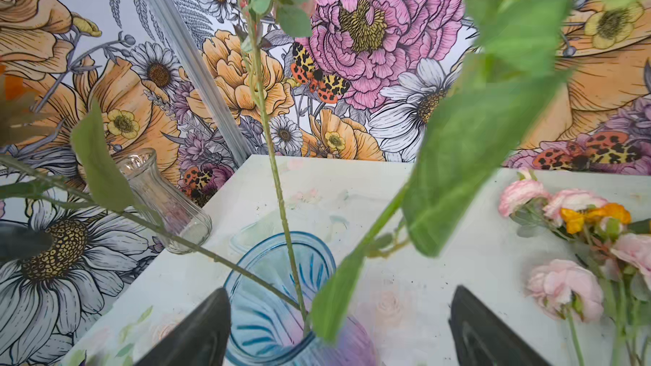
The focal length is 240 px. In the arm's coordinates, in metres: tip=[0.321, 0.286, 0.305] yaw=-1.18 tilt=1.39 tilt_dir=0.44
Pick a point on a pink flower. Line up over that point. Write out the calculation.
Pink flower: at (560, 280)
Spot straight below the gripper: below the image
Gap right in the image ≈ 0.225 m
Gap up in the image ≈ 0.112 m
Image right, in the arm's axes = (cos(yaw), sin(yaw)) = (cos(-1.18), sin(-1.18)) = (0.381, -0.925)
Image up, in the arm's axes = (-sin(yaw), cos(yaw)) = (0.925, 0.381)
Move = gap right × image right + gap up × image up = 0.225 × (0.381, -0.925) + 0.112 × (0.925, 0.381) = (0.189, -0.165) m
Goal = tip + move = (0.321, 0.286) + (0.189, -0.165) = (0.510, 0.121) m
Length of the move = √(0.189² + (-0.165)²) = 0.251 m
Lined up already (within 0.02 m)? 0.251 ≥ 0.02, so no
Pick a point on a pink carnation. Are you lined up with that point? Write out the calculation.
Pink carnation: at (574, 199)
Spot straight below the gripper: below the image
Gap right in the image ≈ 0.311 m
Gap up in the image ≈ 0.214 m
Image right, in the arm's axes = (cos(yaw), sin(yaw)) = (cos(-1.18), sin(-1.18)) = (0.381, -0.925)
Image up, in the arm's axes = (-sin(yaw), cos(yaw)) = (0.925, 0.381)
Move = gap right × image right + gap up × image up = 0.311 × (0.381, -0.925) + 0.214 × (0.925, 0.381) = (0.316, -0.206) m
Goal = tip + move = (0.321, 0.286) + (0.316, -0.206) = (0.637, 0.080) m
Length of the move = √(0.316² + (-0.206)²) = 0.377 m
Lined up (within 0.02 m)? 0.377 ≥ 0.02, so no
